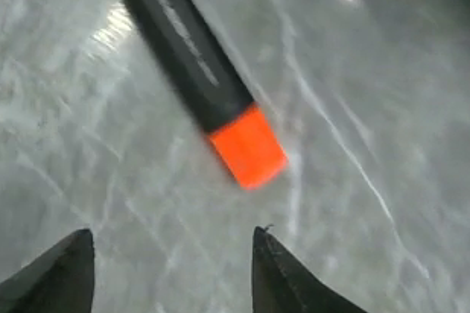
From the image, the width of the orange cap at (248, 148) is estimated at 1.0 in.
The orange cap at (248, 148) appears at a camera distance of 10.9 in.
